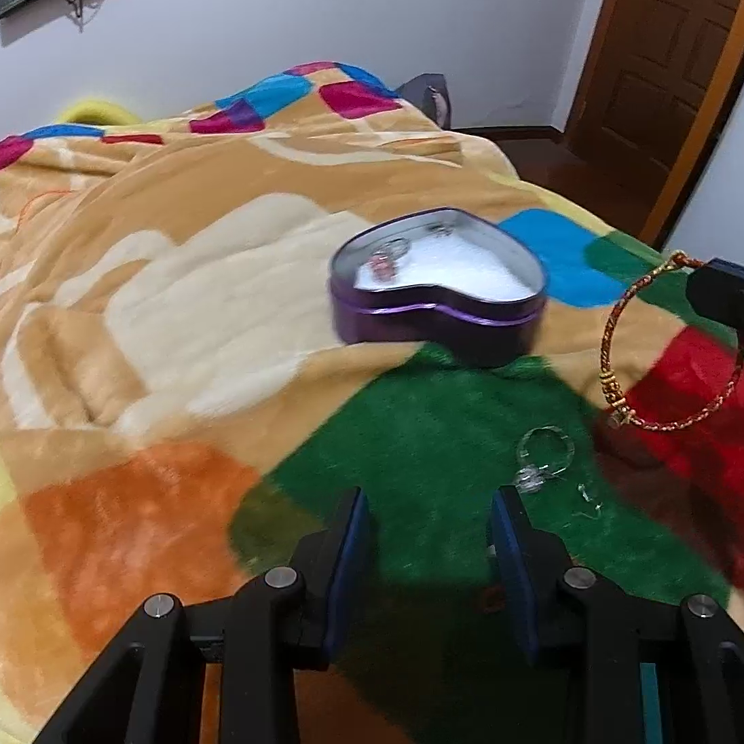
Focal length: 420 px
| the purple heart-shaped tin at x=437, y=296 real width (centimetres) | 10.0 |
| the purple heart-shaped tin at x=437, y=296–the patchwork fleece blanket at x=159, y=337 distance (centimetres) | 14.4 |
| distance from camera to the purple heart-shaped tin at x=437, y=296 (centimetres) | 17.2 |
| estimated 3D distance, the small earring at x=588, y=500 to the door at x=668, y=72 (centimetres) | 191.5 |
